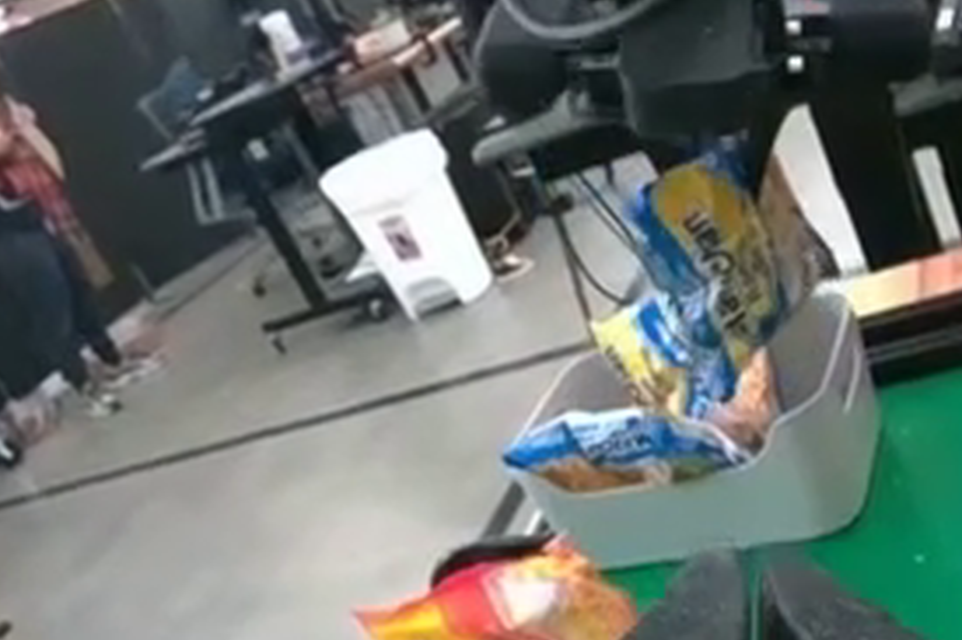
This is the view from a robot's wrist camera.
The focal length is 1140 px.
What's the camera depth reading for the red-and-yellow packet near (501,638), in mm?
458mm.
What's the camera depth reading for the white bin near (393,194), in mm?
4008mm.
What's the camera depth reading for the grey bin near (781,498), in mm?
583mm.
